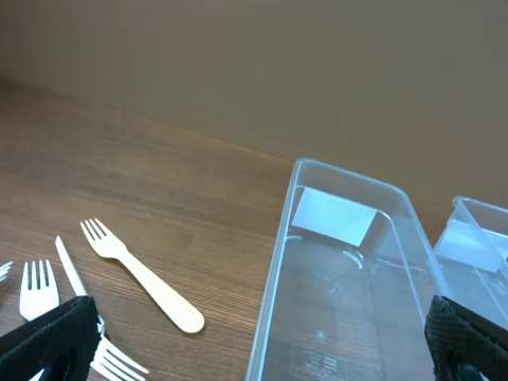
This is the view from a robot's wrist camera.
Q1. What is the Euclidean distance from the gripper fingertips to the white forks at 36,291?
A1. 0.256m

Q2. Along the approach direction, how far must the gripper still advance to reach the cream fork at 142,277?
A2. 0.172m

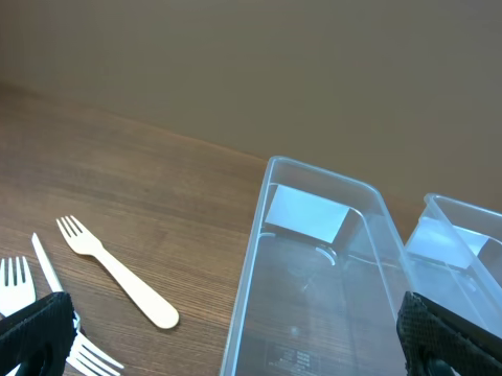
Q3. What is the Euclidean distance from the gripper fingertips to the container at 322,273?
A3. 0.321m

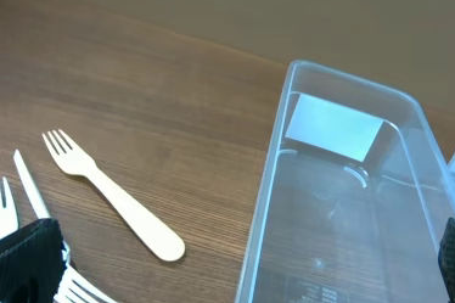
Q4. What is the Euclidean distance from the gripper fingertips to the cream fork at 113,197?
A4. 0.244m

